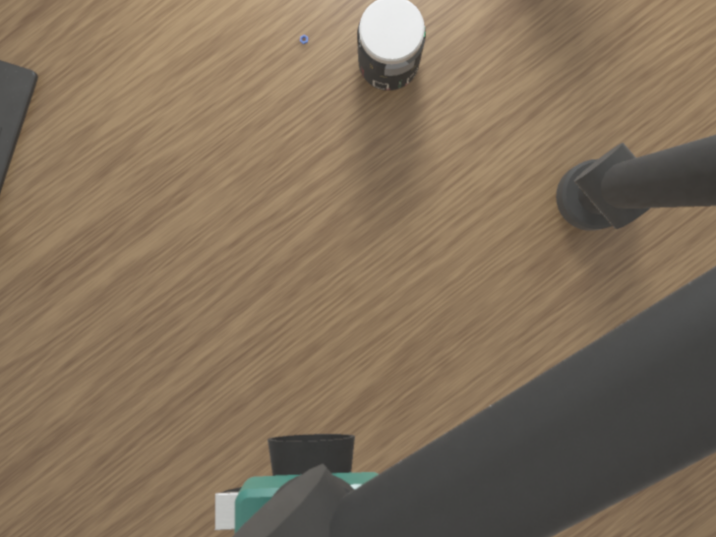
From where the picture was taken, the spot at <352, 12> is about 878 millimeters away.
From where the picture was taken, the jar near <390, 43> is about 759 millimeters away.
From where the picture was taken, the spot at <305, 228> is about 875 millimeters away.
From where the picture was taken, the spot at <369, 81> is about 859 millimeters away.
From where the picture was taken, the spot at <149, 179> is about 879 millimeters away.
